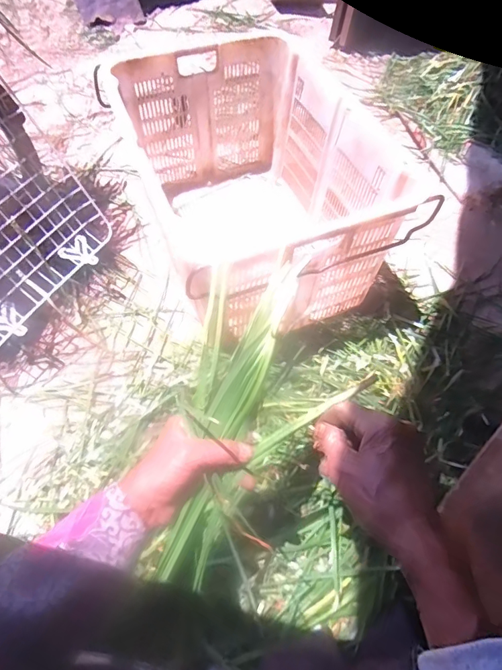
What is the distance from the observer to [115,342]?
3.390 ft

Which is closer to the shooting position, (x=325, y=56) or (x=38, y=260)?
(x=38, y=260)

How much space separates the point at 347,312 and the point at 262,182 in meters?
0.549

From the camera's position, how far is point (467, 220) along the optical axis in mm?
1309

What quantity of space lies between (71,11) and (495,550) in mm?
2668

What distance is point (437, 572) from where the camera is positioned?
0.275 m

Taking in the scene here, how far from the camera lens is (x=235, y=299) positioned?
822 millimetres

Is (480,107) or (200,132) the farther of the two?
(480,107)

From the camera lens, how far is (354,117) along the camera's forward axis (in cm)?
95.4

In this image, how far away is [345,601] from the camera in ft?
1.886

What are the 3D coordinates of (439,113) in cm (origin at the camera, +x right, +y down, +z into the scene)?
(66.4, -78.0, 155.2)

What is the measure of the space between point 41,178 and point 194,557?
86.0 cm

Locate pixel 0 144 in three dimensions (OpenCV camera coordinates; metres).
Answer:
(-0.523, -0.397, 0.918)

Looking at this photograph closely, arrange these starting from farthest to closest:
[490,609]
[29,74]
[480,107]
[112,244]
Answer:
[29,74]
[480,107]
[112,244]
[490,609]

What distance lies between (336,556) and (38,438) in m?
0.637

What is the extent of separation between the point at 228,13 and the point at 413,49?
2.874 ft

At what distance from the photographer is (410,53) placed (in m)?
1.809

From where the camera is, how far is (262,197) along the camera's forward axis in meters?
1.316

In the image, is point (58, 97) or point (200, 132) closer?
point (200, 132)

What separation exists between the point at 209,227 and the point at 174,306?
302 mm

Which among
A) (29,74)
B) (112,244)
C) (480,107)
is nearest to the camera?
(112,244)

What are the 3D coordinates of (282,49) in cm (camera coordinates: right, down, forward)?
(7.9, -72.6, 111.8)

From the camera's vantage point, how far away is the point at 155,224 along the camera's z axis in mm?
1268
